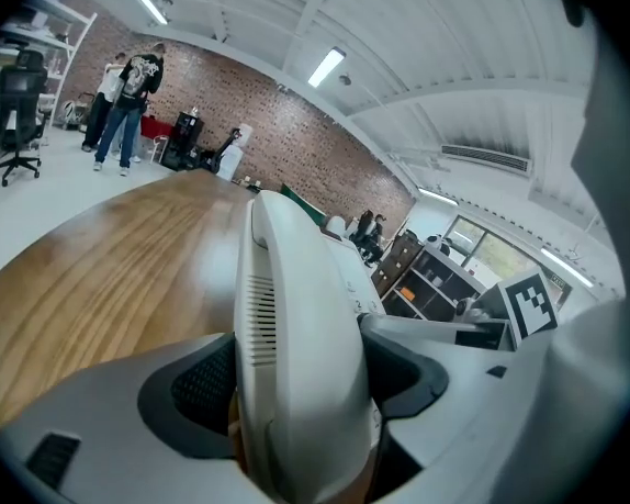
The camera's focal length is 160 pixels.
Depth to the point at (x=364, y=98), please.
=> roughly 2.25 metres
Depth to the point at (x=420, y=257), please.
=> roughly 1.58 metres
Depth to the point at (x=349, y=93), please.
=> roughly 2.32 metres
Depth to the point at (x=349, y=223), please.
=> roughly 4.42 metres
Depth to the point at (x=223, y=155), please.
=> roughly 2.17 metres
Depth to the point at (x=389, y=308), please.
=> roughly 1.76 metres
